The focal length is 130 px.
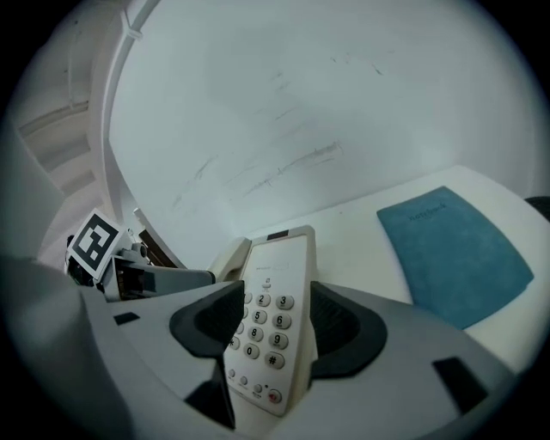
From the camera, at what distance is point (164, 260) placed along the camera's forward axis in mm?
1733

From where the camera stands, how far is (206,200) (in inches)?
18.63

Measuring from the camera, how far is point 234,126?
29.9cm

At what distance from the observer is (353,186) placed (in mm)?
287

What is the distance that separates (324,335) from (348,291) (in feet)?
0.14

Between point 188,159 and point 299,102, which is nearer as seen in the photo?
point 299,102

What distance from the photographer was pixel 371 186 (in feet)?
0.89

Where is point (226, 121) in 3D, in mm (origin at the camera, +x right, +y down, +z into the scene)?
(-136, -268, 296)

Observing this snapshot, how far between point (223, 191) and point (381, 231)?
0.45m

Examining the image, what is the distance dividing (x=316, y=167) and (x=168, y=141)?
561 mm

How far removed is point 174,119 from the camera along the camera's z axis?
325 millimetres

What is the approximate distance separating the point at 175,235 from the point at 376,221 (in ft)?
3.38

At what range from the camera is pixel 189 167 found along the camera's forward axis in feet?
1.36

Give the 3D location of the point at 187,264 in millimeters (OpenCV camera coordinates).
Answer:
(-760, 394, 961)

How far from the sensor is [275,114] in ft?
0.85

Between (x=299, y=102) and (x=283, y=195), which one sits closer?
(x=299, y=102)

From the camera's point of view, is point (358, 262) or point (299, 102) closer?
point (358, 262)

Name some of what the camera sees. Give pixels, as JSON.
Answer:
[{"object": "telephone", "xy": [279, 259]}]
